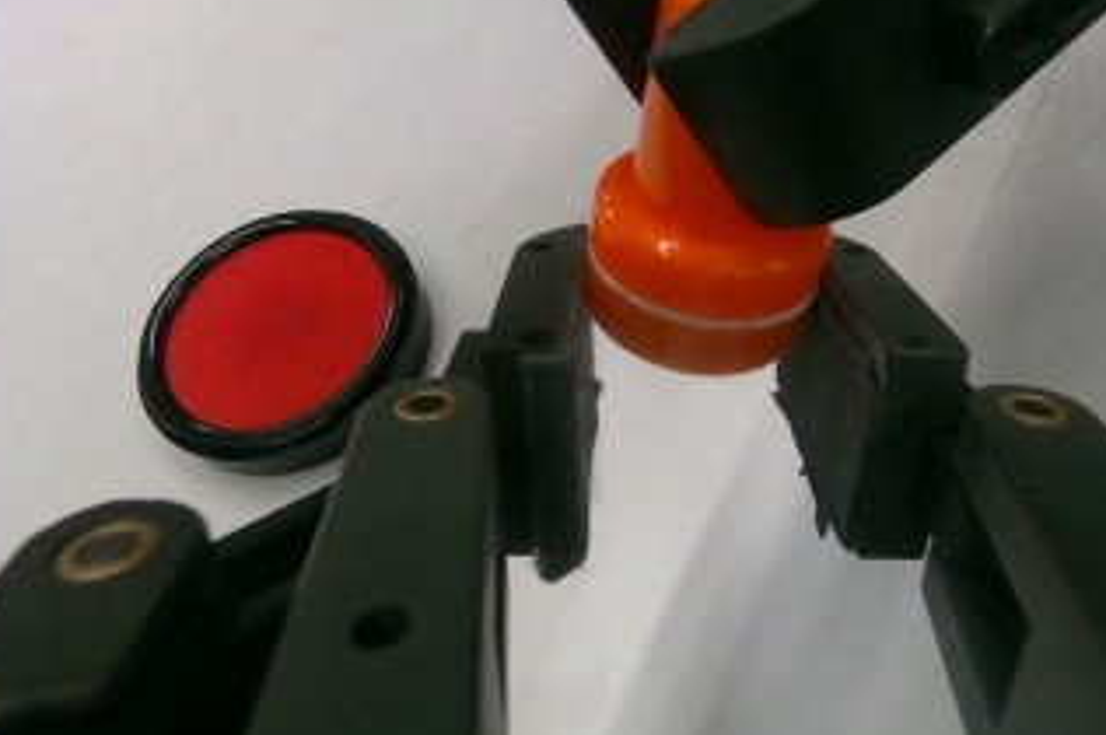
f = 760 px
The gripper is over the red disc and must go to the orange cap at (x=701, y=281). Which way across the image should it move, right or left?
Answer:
Right
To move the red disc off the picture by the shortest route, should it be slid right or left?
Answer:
Left
